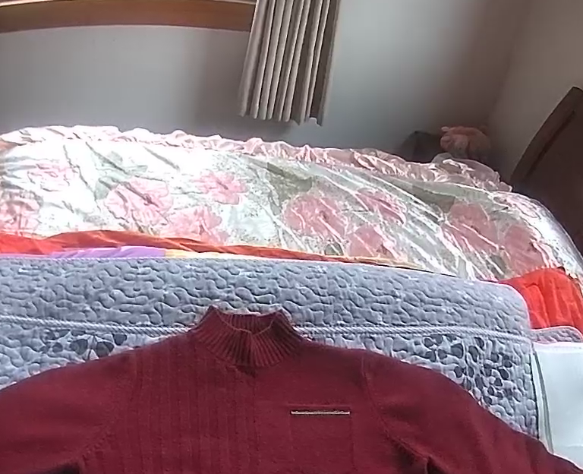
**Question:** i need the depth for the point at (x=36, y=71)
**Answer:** 1.78 meters

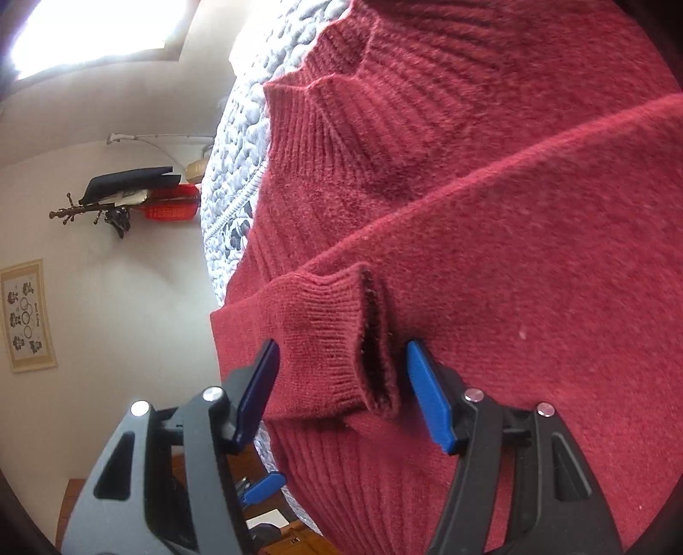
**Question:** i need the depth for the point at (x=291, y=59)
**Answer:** 0.12 meters

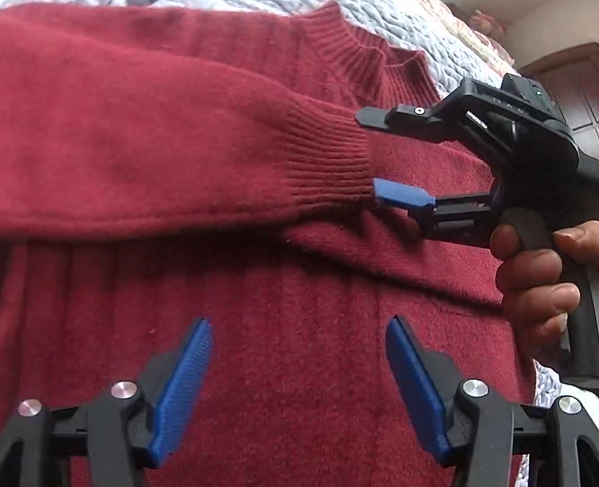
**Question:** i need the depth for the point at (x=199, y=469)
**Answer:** 0.14 meters

